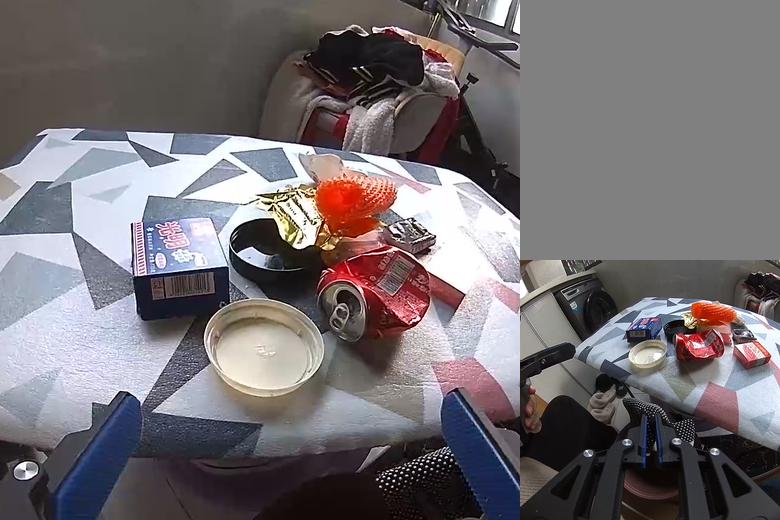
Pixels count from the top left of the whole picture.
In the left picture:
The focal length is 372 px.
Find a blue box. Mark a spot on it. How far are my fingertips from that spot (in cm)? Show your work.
Where the fingertips would meet: pixel (287, 383), depth ≈ 13.1 cm
Blue box: pixel (177, 268), depth ≈ 28.7 cm
Forward = object depth − fingertip depth = 28.7 − 13.1 = 15.6 cm
Right of the fingertips ≈ -8.8 cm
Down from the fingertips ≈ -4.9 cm
Total distance = √(forward² + right² + down²) = √(15.6² + (-8.8)² + (-4.9)²) = 18.6 cm
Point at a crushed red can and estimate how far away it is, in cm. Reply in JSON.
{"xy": [376, 296], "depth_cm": 28.4}
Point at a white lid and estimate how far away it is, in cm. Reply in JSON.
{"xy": [264, 352], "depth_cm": 29.0}
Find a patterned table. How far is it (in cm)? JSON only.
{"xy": [8, 319], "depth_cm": 25.4}
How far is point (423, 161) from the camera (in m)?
1.302
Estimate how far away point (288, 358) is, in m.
0.289
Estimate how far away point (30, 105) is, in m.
0.825
